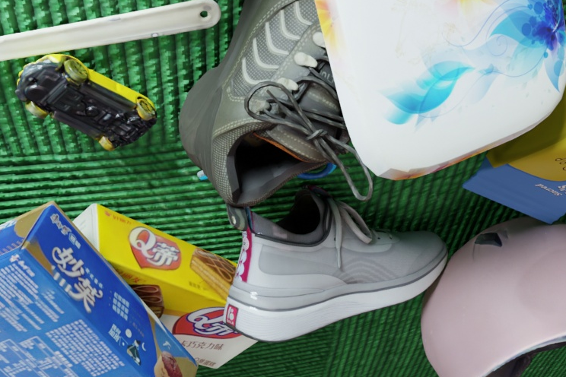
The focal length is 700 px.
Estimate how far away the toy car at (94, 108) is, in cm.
49.9
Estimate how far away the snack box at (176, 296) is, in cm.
68.7
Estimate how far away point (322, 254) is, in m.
0.636
